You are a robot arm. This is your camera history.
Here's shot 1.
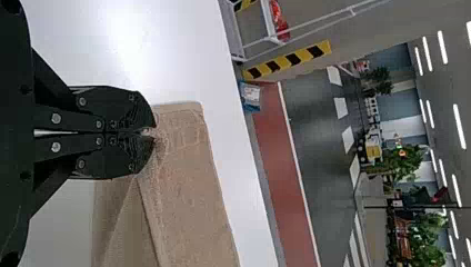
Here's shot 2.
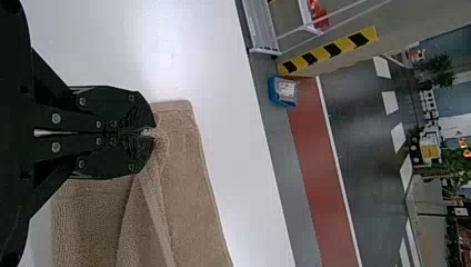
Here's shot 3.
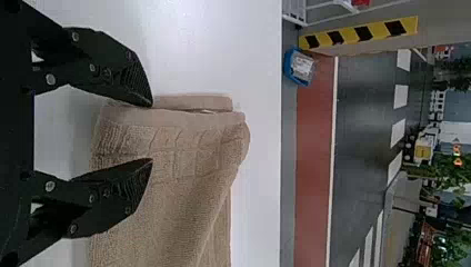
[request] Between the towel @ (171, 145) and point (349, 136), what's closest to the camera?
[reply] towel @ (171, 145)
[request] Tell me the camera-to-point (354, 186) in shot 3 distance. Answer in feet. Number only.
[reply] 12.1
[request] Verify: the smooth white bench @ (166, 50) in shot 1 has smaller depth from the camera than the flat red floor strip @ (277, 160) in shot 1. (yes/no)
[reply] yes
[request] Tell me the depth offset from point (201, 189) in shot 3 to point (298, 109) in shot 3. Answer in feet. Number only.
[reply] 6.0
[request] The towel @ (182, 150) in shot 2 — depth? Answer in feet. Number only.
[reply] 1.0
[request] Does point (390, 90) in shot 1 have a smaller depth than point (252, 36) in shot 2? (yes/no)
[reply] no
